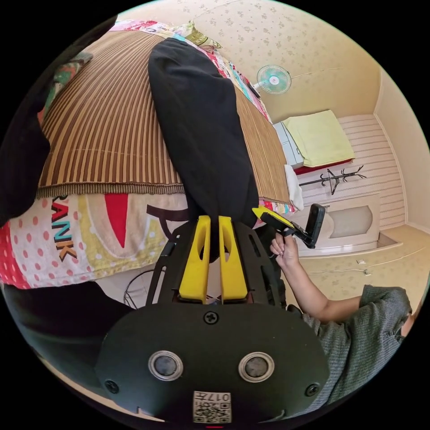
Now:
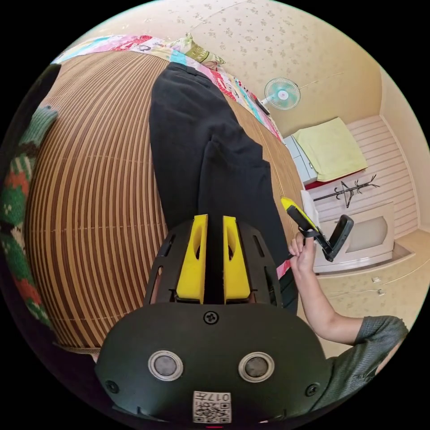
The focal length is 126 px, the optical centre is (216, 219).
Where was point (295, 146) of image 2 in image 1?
[284, 132]
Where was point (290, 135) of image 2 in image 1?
[280, 121]
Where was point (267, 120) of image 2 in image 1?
[256, 101]
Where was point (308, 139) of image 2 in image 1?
[297, 127]
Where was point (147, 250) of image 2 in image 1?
[137, 119]
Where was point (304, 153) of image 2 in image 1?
[292, 139]
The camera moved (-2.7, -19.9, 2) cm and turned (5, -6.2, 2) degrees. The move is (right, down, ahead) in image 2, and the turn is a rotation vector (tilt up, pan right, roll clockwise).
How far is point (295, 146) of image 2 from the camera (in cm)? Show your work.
Match in image 1: (284, 132)
Lens distortion: too large to triangulate
Depth: about 191.9 cm
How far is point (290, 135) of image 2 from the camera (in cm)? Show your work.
Match in image 1: (280, 121)
Lens distortion: too large to triangulate
Depth: about 197.0 cm
